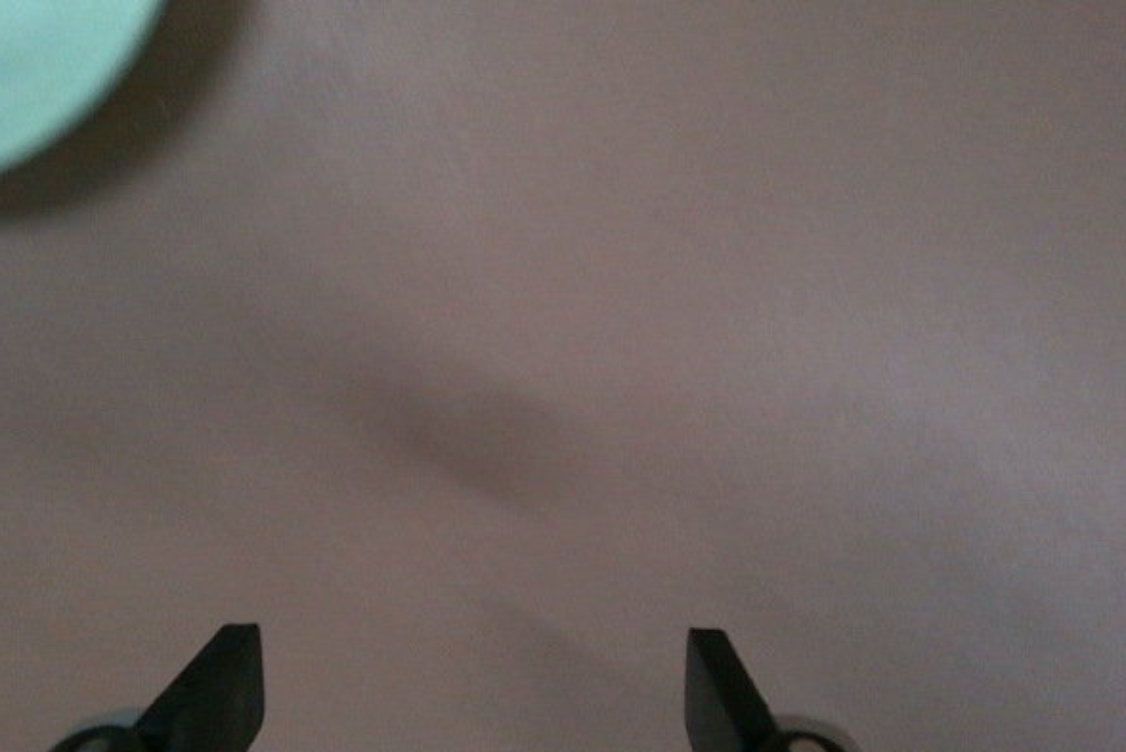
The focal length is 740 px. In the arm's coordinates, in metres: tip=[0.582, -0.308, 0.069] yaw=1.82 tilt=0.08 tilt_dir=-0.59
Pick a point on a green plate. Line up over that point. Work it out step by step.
Green plate: pixel (10, 58)
Where the gripper would land: (502, 550)
Gap right in the image ≈ -0.141 m
Gap up in the image ≈ 0.154 m
Image right, in the arm's axes = (cos(yaw), sin(yaw)) = (cos(1.82), sin(1.82)) = (-0.247, 0.969)
Image up, in the arm's axes = (-sin(yaw), cos(yaw)) = (-0.969, -0.247)
Move = gap right * image right + gap up * image up = -0.141 * (-0.247, 0.969) + 0.154 * (-0.969, -0.247) = (-0.114, -0.175) m
Goal = tip + move = (0.582, -0.308) + (-0.114, -0.175) = (0.468, -0.483) m
Distance to move = sqrt((-0.114)^2 + (-0.175)^2) = 0.209 m
Already lined up (within 0.02 m)? 0.209 >= 0.02, so no
